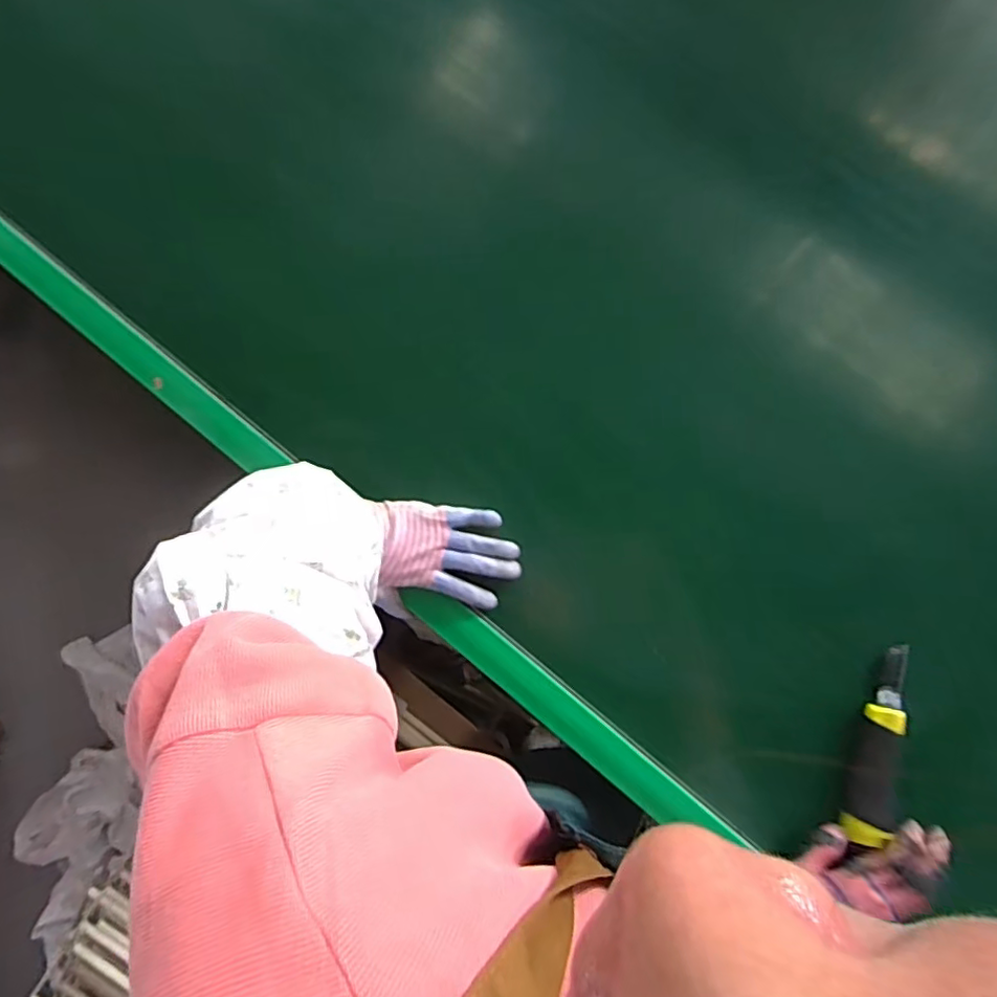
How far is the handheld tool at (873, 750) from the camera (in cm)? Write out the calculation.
Edge pixels: (887, 648), (866, 852)
Real span across the view ≈ 18.9 cm
Span in the image = sqrt((887 - 866)^2 + (852 - 648)^2) = 205 px
Focal length ≈ 620 px
Distance = focal length * real span / span in the image = 620 * 18.9 / 205 = 57.2 cm
